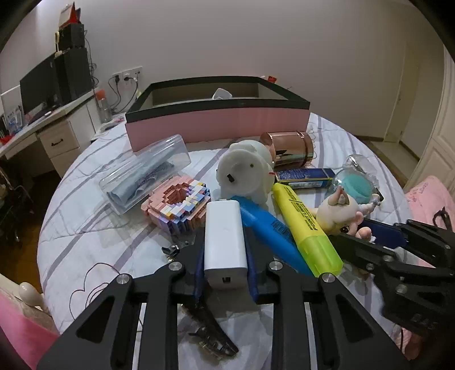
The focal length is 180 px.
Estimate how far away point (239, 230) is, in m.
0.099
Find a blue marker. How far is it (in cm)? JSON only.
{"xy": [267, 228], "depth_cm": 12.3}
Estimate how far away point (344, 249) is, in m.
0.097
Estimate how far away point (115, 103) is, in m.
1.068
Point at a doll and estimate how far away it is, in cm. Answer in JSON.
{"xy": [341, 216], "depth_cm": 10.5}
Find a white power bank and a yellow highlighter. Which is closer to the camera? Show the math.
White power bank: pixel (224, 236), depth ≈ 9.5 cm
Yellow highlighter: pixel (304, 224), depth ≈ 11.6 cm
Compare the depths: 9.5 < 11.6
Closer: white power bank
